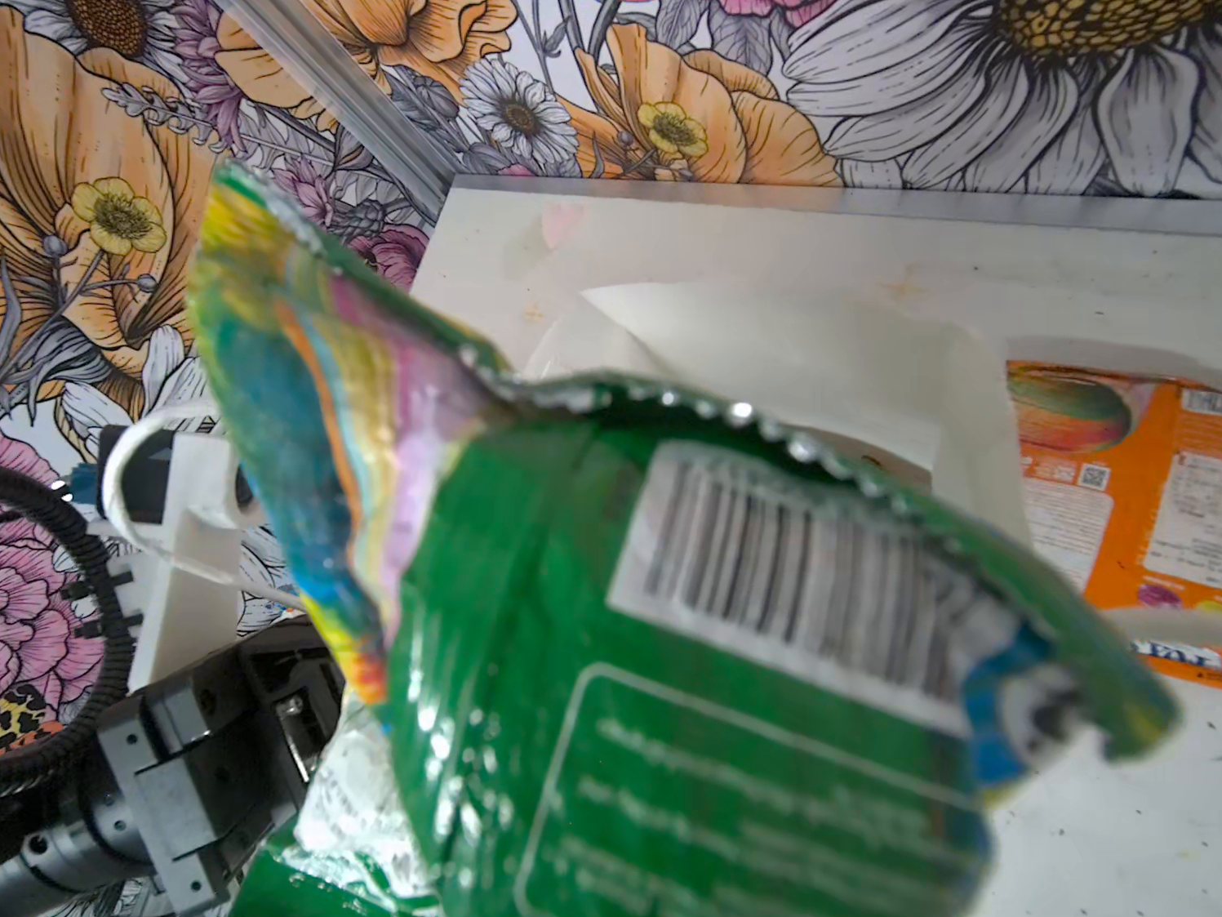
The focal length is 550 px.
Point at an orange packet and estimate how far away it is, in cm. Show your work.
Position in the image: (1157, 460)
Endpoints: (1137, 605), (1164, 377)
Apparent size = sqrt((1164 - 1137)**2 + (605 - 377)**2) = 230 px
True size ~ 11.7 cm
Distance = focal length * true size / apparent size = 550 * 11.7 / 230 = 28.0 cm
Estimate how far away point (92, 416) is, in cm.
51.6
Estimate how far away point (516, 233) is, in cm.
59.6
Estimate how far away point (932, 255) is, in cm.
38.7
